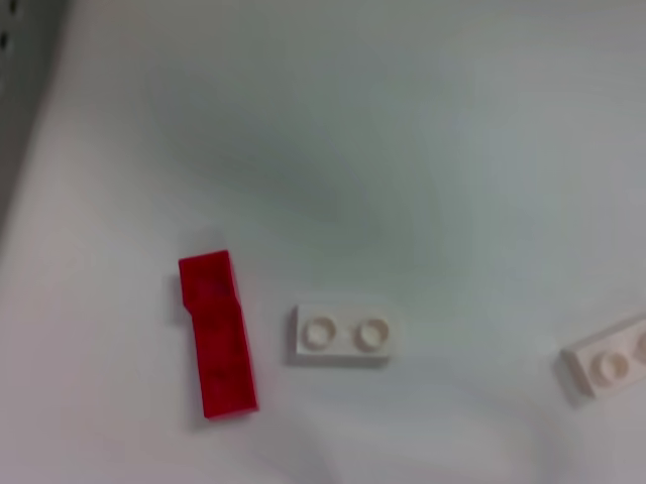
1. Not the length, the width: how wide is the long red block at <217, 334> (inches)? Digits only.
0.6
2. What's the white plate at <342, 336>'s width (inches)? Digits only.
0.6
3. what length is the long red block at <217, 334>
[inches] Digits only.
1.9
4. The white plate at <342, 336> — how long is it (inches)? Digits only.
1.2
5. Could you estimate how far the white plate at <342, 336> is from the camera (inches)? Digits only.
7.2
